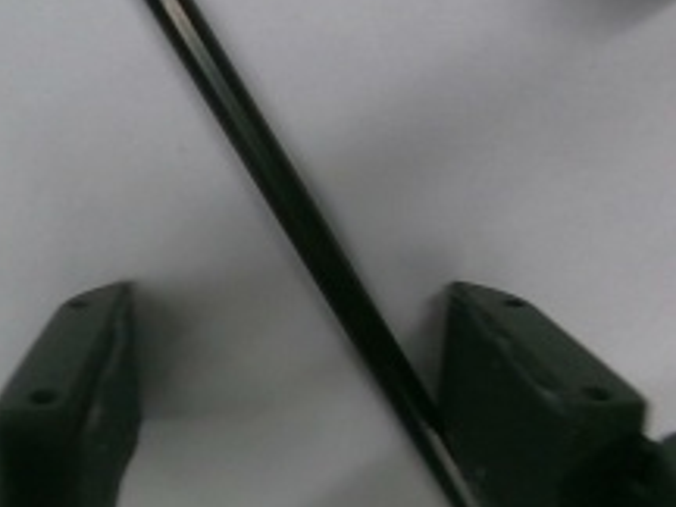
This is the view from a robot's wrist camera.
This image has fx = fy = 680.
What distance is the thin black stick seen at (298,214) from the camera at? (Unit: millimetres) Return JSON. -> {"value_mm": 100}
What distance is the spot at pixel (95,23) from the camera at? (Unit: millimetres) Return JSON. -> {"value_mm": 92}
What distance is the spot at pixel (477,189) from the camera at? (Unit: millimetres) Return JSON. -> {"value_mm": 105}
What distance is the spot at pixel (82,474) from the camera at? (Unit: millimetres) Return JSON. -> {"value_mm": 61}
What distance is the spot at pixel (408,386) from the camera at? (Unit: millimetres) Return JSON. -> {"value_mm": 108}
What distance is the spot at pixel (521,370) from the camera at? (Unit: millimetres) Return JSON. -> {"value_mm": 77}
